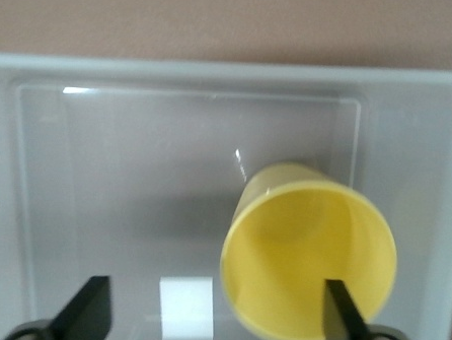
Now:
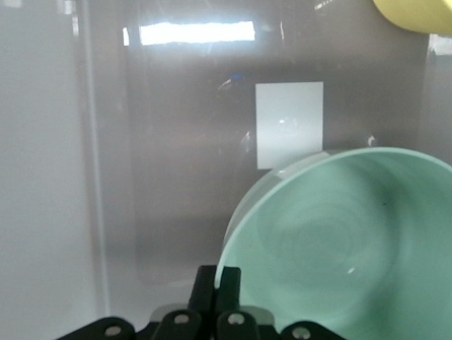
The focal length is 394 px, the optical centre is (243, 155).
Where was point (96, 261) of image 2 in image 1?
out of view
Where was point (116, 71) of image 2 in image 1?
[50, 266]
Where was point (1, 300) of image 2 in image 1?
out of view
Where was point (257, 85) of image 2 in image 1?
[161, 279]
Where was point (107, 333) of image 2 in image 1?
on the gripper
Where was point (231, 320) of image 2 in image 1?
on the gripper
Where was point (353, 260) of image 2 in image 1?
out of view
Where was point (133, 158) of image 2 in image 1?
hidden
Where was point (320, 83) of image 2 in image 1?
[210, 278]
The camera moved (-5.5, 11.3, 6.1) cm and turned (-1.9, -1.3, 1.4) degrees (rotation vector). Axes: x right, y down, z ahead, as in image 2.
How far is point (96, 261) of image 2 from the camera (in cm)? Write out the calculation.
Same point in image 1: out of view, so can't triangulate
Estimated depth ≈ 22.4 cm
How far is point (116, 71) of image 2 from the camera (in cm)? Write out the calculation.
Same point in image 1: (50, 266)
Lens distortion: small
Without the rotation = (50, 266) rotated by (1.9, 1.3, -1.4) degrees = (65, 255)
Parallax in y = 255 − 71 = 184 px
Pixels from centre = 255 − 155 = 100 px
Depth = (focal length × move down − pixels from centre × move ahead) / parallax = (394 × 11.3 − 100 × 6.1) / 184 = (4452.2 − 610) / 184 = 3842.2 / 184 = 20.9 cm
